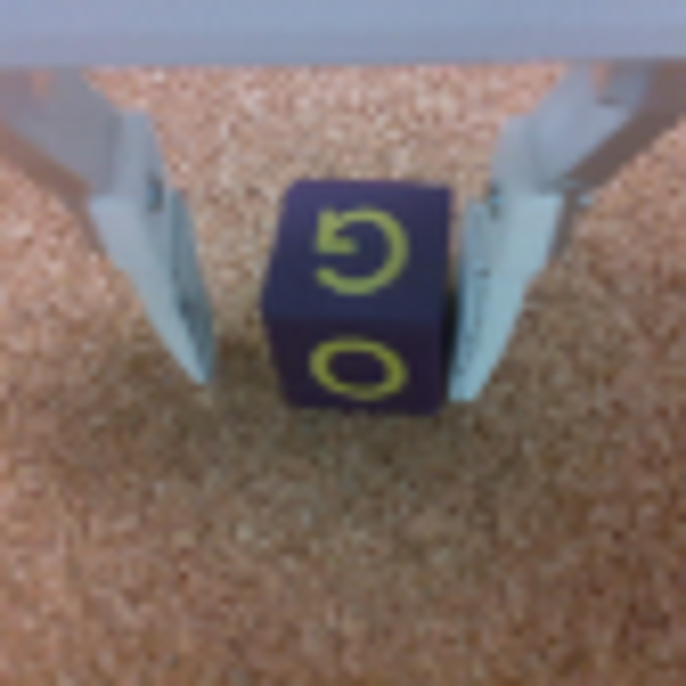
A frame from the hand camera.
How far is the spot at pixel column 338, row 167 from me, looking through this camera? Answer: The camera is 22.5 cm from the spot at pixel column 338, row 167.
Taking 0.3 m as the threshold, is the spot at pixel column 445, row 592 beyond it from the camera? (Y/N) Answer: N
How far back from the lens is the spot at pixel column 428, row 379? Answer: 17.0 cm, roughly.
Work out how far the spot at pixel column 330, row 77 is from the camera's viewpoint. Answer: The spot at pixel column 330, row 77 sits about 24.4 cm away.
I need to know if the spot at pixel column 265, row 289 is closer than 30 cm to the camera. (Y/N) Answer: Y
